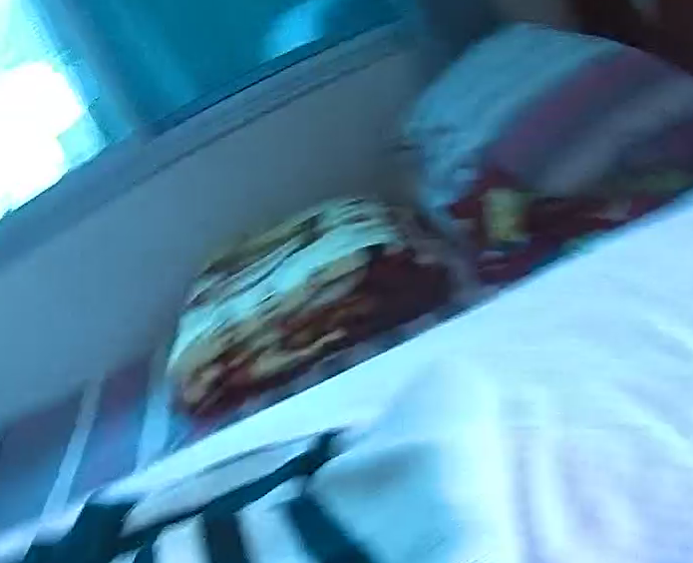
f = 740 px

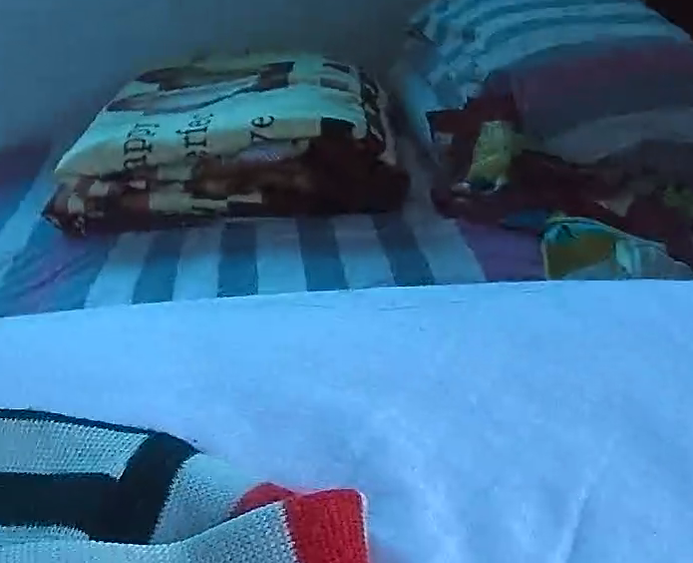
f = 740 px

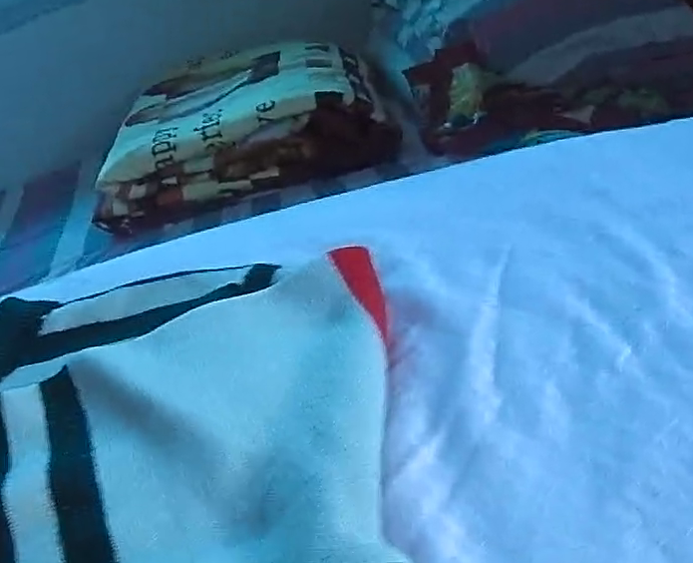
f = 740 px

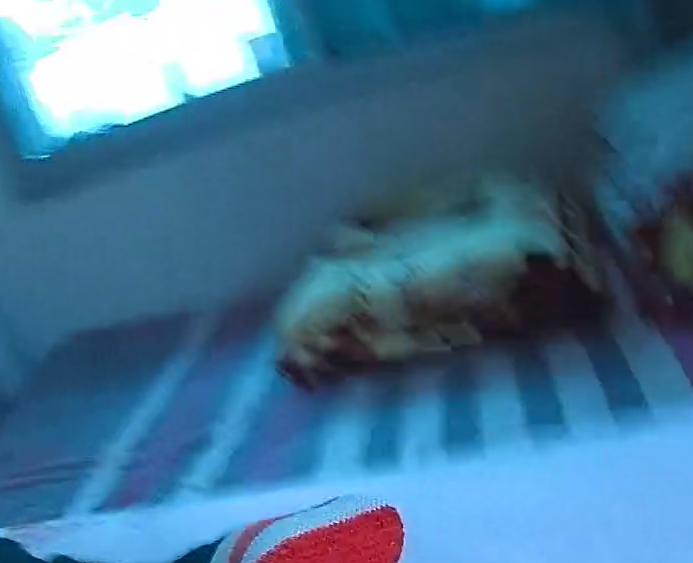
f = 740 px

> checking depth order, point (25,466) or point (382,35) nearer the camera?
point (25,466)
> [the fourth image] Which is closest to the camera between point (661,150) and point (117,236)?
point (661,150)
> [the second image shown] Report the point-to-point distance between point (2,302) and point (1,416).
740 millimeters
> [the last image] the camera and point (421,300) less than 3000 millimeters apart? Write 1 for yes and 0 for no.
1
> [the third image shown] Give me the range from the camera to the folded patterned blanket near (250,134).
1189 millimeters
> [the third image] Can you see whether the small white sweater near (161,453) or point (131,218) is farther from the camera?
point (131,218)
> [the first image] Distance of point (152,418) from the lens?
1314 millimeters
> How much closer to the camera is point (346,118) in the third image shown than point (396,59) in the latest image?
466 millimeters
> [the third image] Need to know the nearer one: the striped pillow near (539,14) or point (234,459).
point (234,459)
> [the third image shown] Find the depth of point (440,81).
1276 millimeters
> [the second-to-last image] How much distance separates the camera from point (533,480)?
224 millimeters
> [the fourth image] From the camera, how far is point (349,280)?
1188 millimeters
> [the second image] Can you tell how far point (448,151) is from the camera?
1133 millimeters
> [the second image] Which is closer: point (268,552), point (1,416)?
point (268,552)
